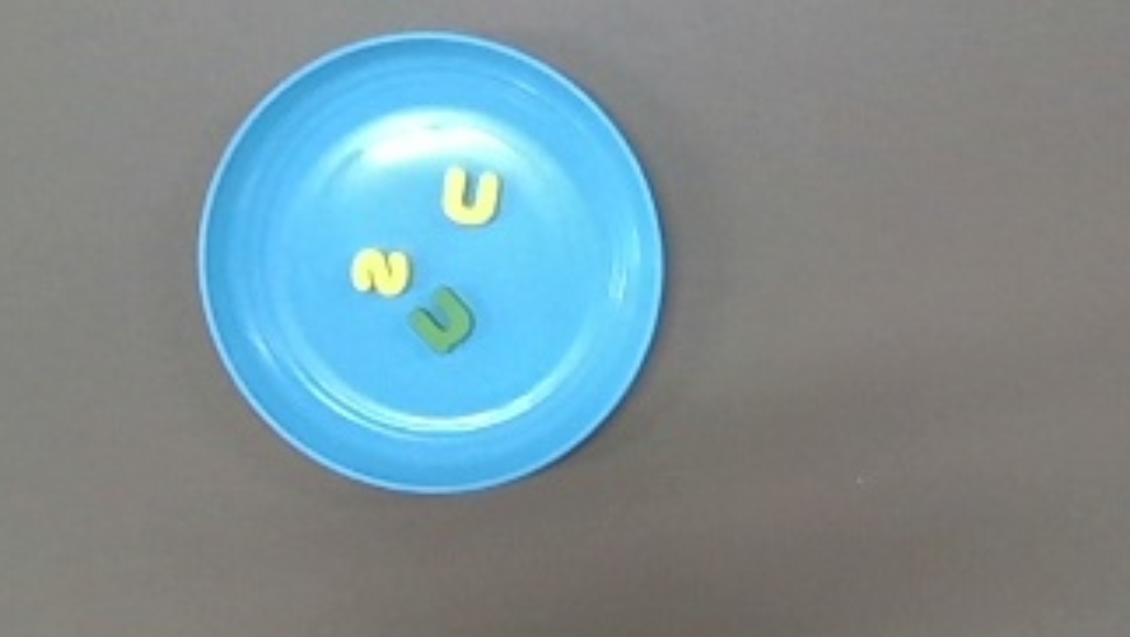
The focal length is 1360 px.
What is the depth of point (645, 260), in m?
0.580
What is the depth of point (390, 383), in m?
0.598
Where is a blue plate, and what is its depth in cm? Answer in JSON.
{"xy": [428, 236], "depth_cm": 59.1}
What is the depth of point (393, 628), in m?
0.620
